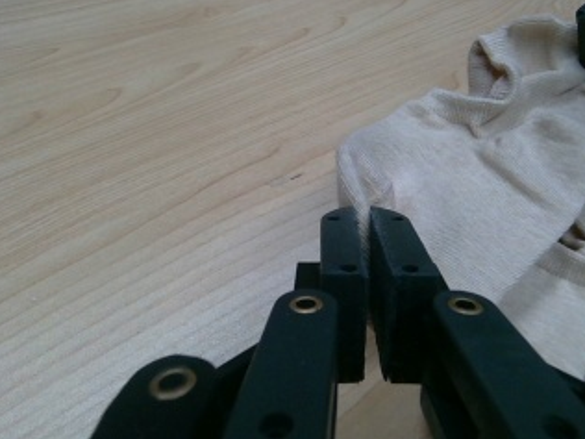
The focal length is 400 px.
Between the point at <311, 239> and the point at <213, 141>, the one lying at greater depth is the point at <213, 141>.
The image puts the point at <302, 169> at a depth of 7.9 inches.
The distance between the lens and the point at <395, 102> is 9.2 inches.
Measured from the camera, the closer of the point at <363, 56> and the point at <300, 321> is the point at <300, 321>.
Relative to the camera, the point at <391, 234> sits at a depth of 3.7 inches.
The estimated distance from the point at <302, 169> to the point at <300, 321> is 5.5 inches.
As the crow flies, the point at <391, 234> to the point at <363, 56> is 8.1 inches.
